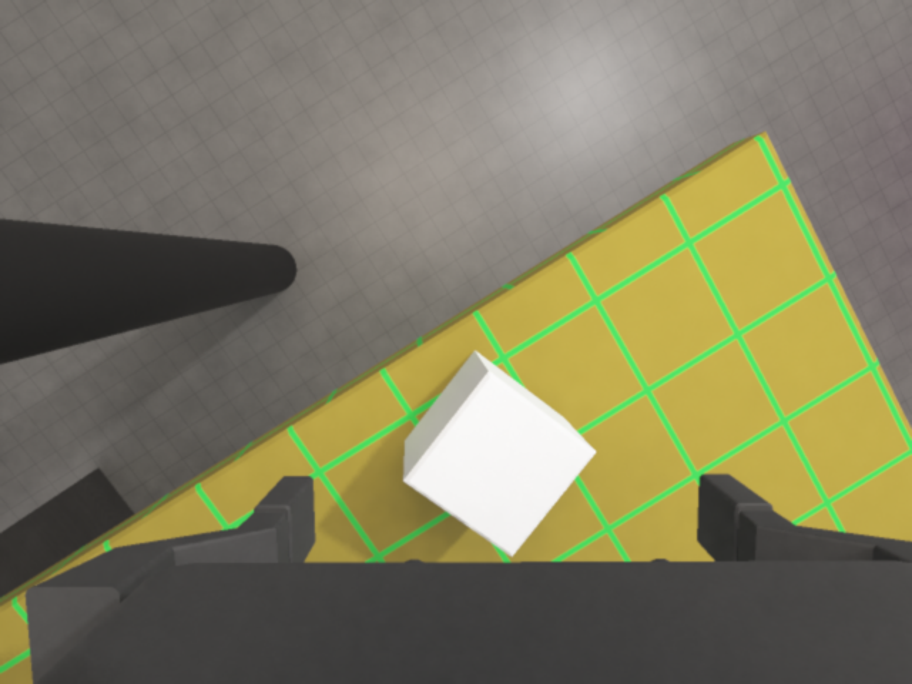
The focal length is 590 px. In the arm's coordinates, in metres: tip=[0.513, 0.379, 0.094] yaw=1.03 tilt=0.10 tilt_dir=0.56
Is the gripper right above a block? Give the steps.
Block: at (493, 455)
Spot straight below the gripper: (477, 434)
Gap right in the image ≈ 0.005 m
Gap up in the image ≈ -0.007 m
Image right, in the arm's axes = (cos(yaw), sin(yaw)) = (cos(1.03), sin(1.03)) = (0.515, 0.857)
Image up, in the arm's axes = (-sin(yaw), cos(yaw)) = (-0.857, 0.515)
Move = gap right × image right + gap up × image up = 0.005 × (0.515, 0.857) + (-0.007) × (-0.857, 0.515) = (0.009, 0.001) m
New position = tip + move = (0.513, 0.379) + (0.009, 0.001) = (0.522, 0.380) m
Length of the move = √(0.009² + 0.001²) = 0.009 m
Lined up (within 0.02 m)? 0.009 < 0.02, so yes
